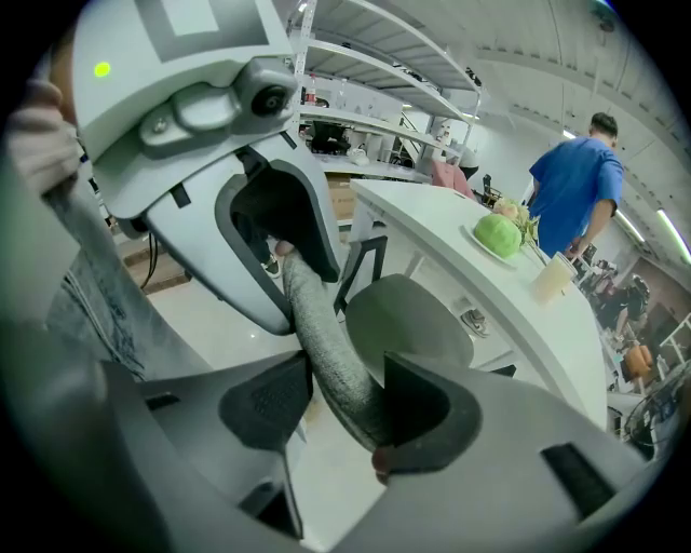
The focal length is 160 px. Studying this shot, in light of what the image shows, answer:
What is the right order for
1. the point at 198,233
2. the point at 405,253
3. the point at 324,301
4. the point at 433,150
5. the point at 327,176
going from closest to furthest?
1. the point at 198,233
2. the point at 324,301
3. the point at 327,176
4. the point at 405,253
5. the point at 433,150

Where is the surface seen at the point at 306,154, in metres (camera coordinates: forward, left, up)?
(0.111, 0.033, 0.093)

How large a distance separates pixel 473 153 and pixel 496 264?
3472 millimetres

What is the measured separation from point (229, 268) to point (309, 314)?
0.188 feet

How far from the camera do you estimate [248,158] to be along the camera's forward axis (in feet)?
0.305

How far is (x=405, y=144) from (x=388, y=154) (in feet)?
3.554

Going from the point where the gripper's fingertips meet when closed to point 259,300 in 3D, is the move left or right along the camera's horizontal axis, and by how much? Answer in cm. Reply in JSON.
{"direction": "left", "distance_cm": 4.9}

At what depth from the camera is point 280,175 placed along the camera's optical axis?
0.106 metres

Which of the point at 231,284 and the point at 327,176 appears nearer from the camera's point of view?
the point at 231,284

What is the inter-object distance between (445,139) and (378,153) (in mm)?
2635

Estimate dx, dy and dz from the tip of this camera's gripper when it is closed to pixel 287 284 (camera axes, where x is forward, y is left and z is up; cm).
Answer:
(1.6, 4.0, 4.3)

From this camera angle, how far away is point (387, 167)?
1424 mm

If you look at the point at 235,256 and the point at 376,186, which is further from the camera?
the point at 376,186

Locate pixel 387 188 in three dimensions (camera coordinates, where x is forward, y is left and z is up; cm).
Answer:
(41.6, -11.0, 23.1)

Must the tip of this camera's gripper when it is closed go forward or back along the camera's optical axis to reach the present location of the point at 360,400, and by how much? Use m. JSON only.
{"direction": "back", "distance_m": 0.039}

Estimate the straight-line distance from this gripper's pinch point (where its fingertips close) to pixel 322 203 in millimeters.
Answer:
107

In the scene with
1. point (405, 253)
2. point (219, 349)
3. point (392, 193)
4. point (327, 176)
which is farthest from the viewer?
point (405, 253)

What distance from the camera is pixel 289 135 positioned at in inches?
4.01

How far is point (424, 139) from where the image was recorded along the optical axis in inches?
46.95

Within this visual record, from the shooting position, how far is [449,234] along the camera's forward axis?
27.4 cm

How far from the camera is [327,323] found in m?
0.097

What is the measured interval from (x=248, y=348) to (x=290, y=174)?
99.3 centimetres

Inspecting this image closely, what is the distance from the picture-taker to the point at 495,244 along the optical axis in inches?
9.41

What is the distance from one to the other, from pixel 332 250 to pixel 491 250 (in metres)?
0.308

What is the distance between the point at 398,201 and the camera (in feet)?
1.159

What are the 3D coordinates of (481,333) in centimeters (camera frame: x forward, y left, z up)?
(101.2, -104.1, -48.0)
